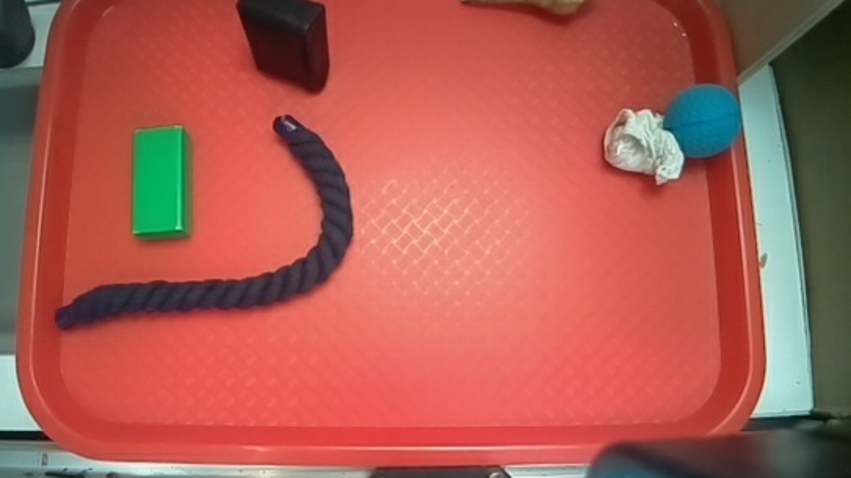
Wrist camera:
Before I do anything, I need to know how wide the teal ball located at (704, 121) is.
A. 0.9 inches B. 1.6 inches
B
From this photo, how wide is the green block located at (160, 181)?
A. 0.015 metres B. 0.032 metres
B
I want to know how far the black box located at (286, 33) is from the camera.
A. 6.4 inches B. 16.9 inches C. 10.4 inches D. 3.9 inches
C
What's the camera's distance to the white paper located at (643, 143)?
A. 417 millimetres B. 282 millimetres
B
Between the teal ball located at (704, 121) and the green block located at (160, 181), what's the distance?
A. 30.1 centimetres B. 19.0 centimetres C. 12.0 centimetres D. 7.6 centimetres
A
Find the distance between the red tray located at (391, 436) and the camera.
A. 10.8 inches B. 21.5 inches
A
